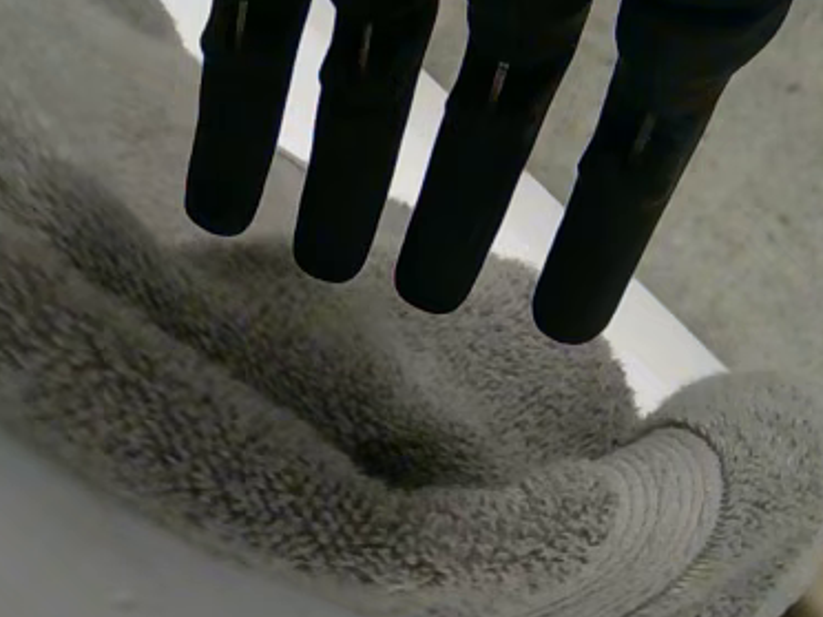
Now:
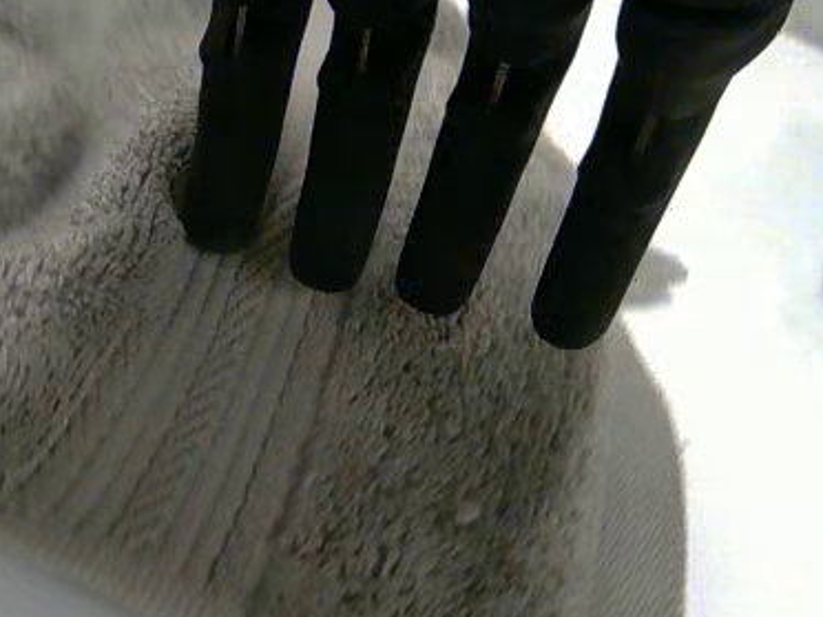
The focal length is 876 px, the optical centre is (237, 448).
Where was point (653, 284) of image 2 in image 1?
hidden
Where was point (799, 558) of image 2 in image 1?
out of view
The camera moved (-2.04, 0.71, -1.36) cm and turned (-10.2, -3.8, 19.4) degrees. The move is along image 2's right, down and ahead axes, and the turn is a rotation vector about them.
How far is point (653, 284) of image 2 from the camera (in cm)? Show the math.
Same point in image 1: hidden, so can't triangulate
Depth by eye ~ 24.7 cm
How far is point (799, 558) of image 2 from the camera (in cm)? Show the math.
Same point in image 1: out of view, so can't triangulate
Depth by eye ~ 18.3 cm
